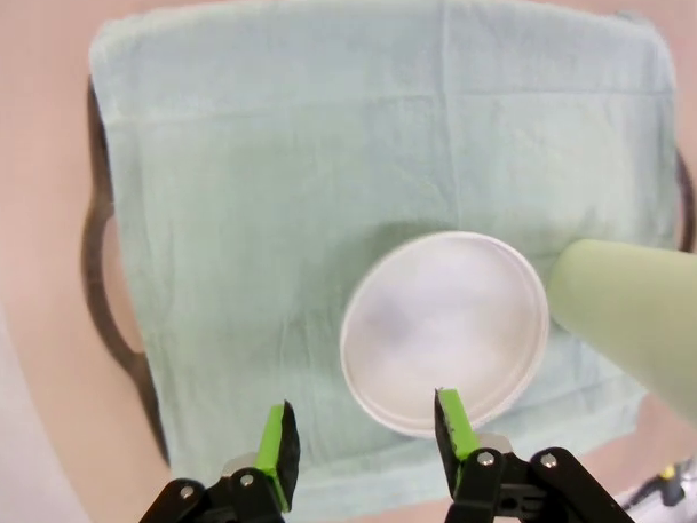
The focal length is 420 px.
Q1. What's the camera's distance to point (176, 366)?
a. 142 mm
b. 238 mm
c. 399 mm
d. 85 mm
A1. b.

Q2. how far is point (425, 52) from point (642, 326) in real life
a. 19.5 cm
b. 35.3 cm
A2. a.

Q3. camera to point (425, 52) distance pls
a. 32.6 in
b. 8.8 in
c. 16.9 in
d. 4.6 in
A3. b.

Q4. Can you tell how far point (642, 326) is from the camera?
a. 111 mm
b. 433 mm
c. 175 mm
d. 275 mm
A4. c.

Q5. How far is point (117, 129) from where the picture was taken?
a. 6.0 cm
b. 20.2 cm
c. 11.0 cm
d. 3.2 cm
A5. b.

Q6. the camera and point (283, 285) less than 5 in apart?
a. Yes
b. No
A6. b.

